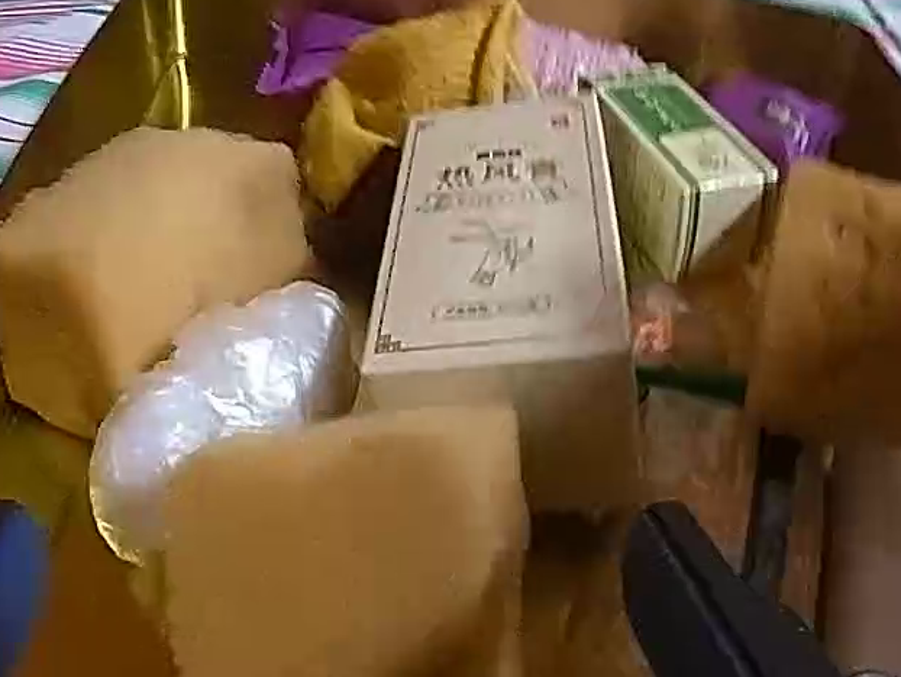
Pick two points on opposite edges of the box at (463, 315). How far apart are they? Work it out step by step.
Physical size ≈ 5.0 cm
Edges: (370, 324), (625, 301)
Apparent size = √((625 - 370)² + (324 - 301)²) = 256 px
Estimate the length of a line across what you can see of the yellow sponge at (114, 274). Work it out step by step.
Physical size ≈ 8.8 cm
Edges: (2, 360), (283, 145)
Apparent size = √((283 - 2)² + (360 - 145)²) = 354 px
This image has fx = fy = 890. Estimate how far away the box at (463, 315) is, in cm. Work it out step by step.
Distance from the camera = focal length × physical size / apparent size = 890 × 5.0 / 256 = 17.4 cm
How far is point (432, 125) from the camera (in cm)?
22.9
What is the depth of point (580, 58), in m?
0.293
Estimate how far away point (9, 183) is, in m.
0.209
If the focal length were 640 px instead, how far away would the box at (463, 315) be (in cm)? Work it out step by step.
Distance from the camera = focal length × physical size / apparent size = 640 × 5.0 / 256 = 12.5 cm
